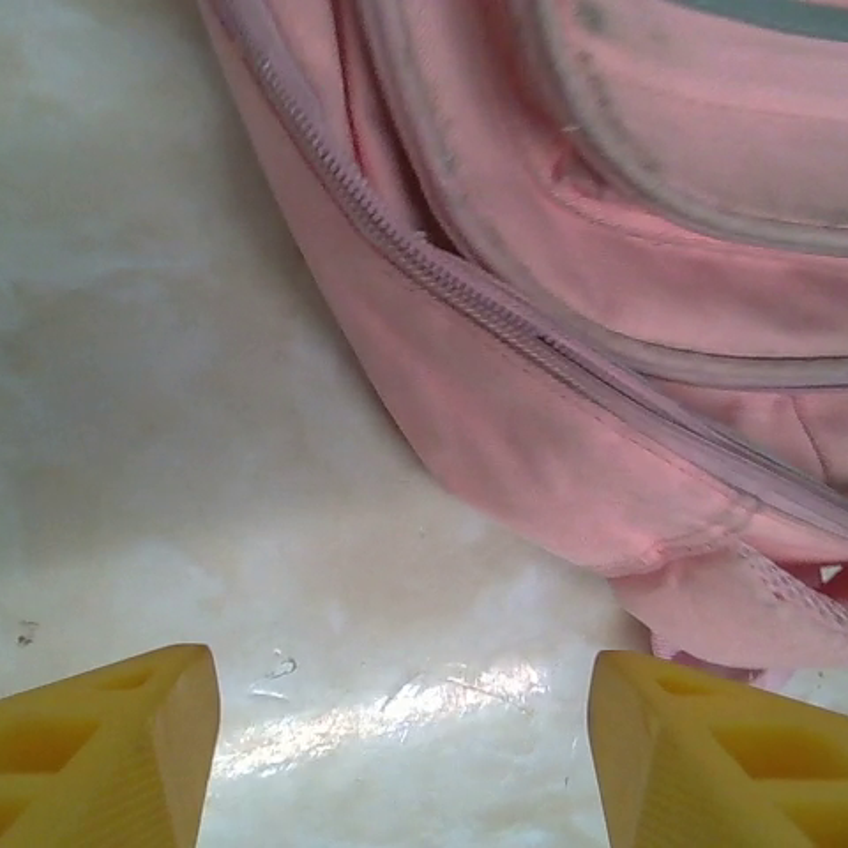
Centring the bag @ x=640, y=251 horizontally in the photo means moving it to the left.
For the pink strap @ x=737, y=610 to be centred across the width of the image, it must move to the left.
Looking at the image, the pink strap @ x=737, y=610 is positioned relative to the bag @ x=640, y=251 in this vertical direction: down.
